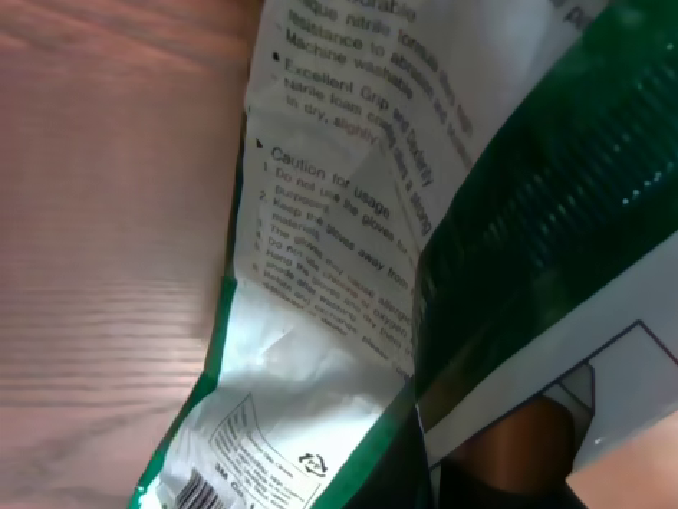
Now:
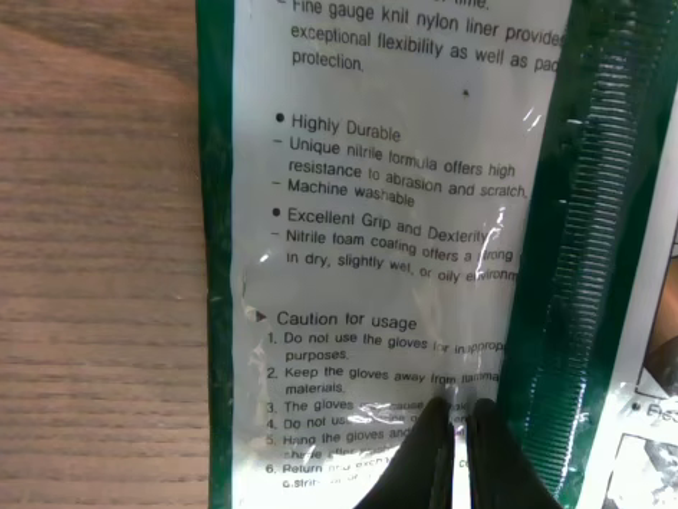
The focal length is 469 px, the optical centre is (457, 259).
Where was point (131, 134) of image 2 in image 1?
[171, 81]
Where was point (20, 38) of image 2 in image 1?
[135, 46]
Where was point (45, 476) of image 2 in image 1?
[123, 213]
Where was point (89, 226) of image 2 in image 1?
[152, 112]
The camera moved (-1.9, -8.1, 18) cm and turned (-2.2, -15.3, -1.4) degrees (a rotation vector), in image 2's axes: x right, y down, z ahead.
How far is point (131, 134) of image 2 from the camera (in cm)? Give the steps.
Match in image 1: (171, 81)
Lens distortion: small
Corrected for the turn = (171, 81) rotated by (2.2, 15.3, 1.4) degrees = (323, 76)
Disparity in x = 323 - 131 = 192 px
Pixels from centre = 323 - 457 = -134 px
Depth = (focal length * move right - pixels from centre * move ahead) / disparity = (469 * (-1.9) - (-134) * 18) / 192 = (-891.1 - (-2412)) / 192 = 1520.9 / 192 = 7.9 cm
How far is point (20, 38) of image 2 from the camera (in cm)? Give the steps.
Match in image 1: (135, 46)
Lens distortion: small
Corrected for the turn = (135, 46) rotated by (2.2, 15.3, 1.4) degrees = (295, 47)
Disparity in x = 295 - 20 = 275 px
Pixels from centre = 295 - 457 = -162 px
Depth = (focal length * move right - pixels from centre * move ahead) / disparity = (469 * (-1.9) - (-162) * 18) / 275 = (-891.1 - (-2916)) / 275 = 2024.9 / 275 = 7.4 cm
